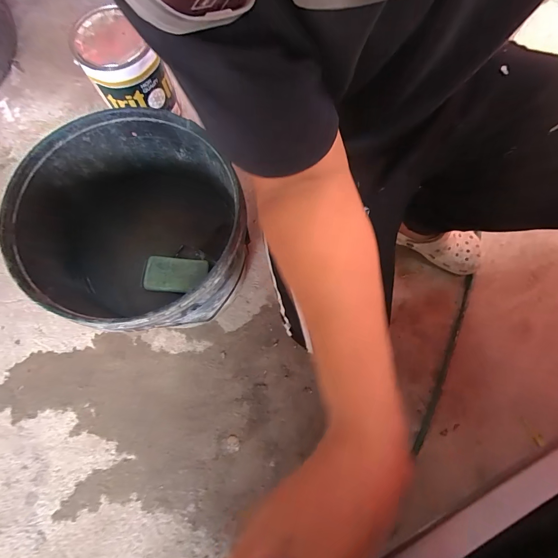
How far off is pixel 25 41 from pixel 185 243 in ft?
2.698

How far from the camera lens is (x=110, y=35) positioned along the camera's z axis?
2.017ft

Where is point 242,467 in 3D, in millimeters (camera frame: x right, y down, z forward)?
(-73, 373, 619)

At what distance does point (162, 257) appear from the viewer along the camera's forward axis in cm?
54.6

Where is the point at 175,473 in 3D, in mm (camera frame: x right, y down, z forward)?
(-205, 387, 620)

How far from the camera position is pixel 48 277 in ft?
1.397

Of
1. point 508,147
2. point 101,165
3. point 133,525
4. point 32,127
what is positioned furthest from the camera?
point 32,127

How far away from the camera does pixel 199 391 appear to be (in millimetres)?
663

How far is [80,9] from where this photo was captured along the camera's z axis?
2.927 feet

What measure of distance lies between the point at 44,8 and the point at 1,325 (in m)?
0.883

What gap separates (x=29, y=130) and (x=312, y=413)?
0.971m

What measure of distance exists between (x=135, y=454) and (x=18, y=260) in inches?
17.37

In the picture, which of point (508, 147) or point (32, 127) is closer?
point (508, 147)

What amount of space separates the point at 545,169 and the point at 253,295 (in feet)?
1.749

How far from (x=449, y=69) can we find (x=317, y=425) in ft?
2.085

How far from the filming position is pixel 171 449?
0.631 metres

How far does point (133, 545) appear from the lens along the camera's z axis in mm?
591

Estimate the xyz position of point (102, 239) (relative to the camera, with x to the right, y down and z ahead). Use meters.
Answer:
(-0.287, -0.064, 0.506)

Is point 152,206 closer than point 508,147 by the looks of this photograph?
No

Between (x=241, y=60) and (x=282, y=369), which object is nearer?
(x=241, y=60)

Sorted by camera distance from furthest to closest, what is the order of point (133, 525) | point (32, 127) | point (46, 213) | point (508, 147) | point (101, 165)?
point (32, 127) → point (133, 525) → point (101, 165) → point (46, 213) → point (508, 147)

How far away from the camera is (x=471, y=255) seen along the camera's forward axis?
2.220 feet

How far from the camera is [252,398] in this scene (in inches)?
25.79
